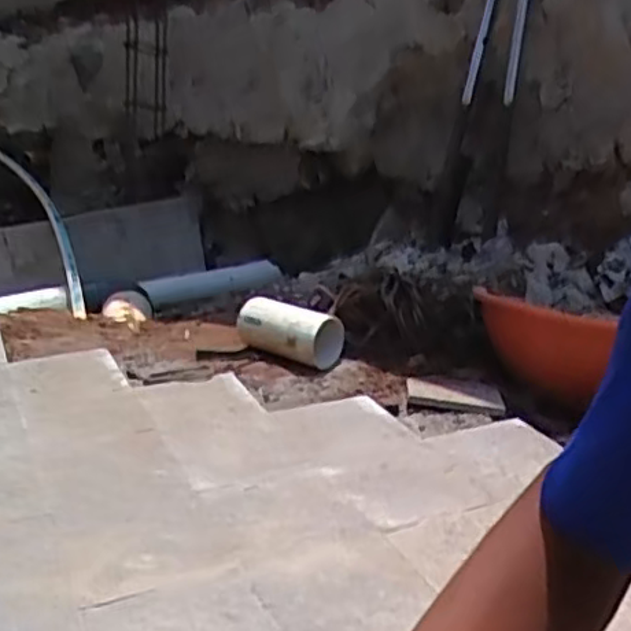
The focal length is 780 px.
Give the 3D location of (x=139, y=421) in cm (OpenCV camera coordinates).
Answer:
(-23.2, 14.0, 101.0)

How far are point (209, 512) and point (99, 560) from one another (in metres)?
0.13

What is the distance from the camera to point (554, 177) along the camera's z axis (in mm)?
1712

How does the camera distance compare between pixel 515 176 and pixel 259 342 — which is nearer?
pixel 259 342

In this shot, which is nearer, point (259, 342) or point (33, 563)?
point (33, 563)

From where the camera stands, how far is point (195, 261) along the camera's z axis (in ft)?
8.83

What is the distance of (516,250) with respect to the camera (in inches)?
64.50

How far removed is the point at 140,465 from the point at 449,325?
0.69 m

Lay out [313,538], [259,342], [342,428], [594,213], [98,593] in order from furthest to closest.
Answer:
[594,213]
[259,342]
[342,428]
[313,538]
[98,593]

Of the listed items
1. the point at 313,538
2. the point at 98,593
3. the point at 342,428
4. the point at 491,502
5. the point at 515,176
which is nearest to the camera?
the point at 98,593

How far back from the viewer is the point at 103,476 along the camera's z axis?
2.945 ft

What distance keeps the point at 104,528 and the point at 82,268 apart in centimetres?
178.6

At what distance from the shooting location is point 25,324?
4.966 feet

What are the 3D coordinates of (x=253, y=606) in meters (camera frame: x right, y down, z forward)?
(-0.056, 0.260, 0.685)

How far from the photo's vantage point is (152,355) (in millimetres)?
1331

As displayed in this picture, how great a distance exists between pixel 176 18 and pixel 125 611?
2.41 metres

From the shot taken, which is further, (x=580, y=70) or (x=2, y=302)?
(x=2, y=302)

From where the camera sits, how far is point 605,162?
159.2 cm

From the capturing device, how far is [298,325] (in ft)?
4.15

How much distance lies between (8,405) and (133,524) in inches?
14.91

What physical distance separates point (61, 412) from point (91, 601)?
419 millimetres

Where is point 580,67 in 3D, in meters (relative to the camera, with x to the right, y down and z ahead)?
(0.545, -0.508, 1.622)

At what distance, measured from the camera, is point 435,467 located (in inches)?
36.92
